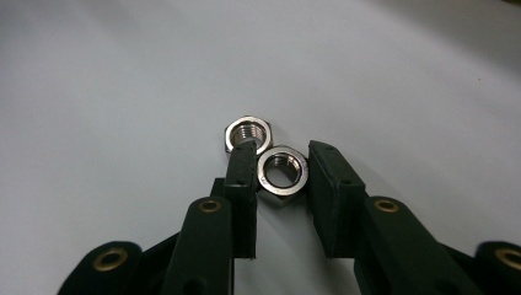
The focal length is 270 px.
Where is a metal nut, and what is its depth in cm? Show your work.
Location: (250, 128)
Endpoints: (225, 135), (272, 135)
Apparent span = 272 - 225 = 47 px
Real span: about 1.8 cm
Depth = focal length * real span / apparent span = 270 * 1.8 / 47 = 10.3 cm
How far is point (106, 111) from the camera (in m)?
0.14
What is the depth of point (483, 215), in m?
0.10
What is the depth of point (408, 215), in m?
0.06
